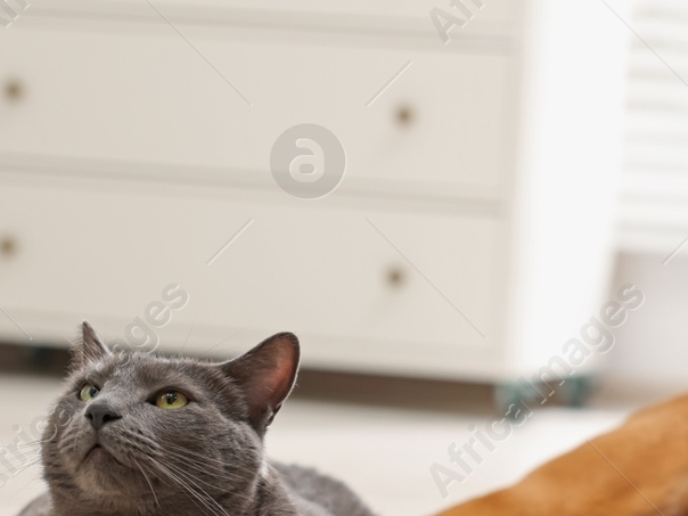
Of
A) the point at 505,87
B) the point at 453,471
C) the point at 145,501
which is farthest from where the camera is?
the point at 505,87

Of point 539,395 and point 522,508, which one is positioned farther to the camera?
point 539,395

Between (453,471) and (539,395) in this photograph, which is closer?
(453,471)

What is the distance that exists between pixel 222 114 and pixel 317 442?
4.16ft

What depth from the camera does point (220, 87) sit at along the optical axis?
18.1 feet

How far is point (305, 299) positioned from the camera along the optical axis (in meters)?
5.43

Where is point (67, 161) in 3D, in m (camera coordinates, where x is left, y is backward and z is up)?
(0.83, -5.68, 0.29)

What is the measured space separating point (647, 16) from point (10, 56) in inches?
78.3

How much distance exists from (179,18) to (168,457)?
12.9 feet

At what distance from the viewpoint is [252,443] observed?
5.97 feet

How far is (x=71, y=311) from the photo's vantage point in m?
5.66

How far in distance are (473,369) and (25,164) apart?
5.00 feet

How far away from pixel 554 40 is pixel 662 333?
1.17 metres

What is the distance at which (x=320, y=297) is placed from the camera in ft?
17.8

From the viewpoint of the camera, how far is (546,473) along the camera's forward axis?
264cm

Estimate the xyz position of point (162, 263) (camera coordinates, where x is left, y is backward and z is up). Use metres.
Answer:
(0.54, -5.58, -0.02)

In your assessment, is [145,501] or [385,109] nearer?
[145,501]

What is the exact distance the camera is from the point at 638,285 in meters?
5.97

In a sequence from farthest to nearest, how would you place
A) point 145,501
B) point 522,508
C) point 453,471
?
point 453,471 > point 522,508 > point 145,501

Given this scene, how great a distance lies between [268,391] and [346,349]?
11.7 feet

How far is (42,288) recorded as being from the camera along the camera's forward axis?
570cm

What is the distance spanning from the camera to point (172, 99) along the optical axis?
18.3ft

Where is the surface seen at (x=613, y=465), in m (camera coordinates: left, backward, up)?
(-0.39, -2.62, -0.30)
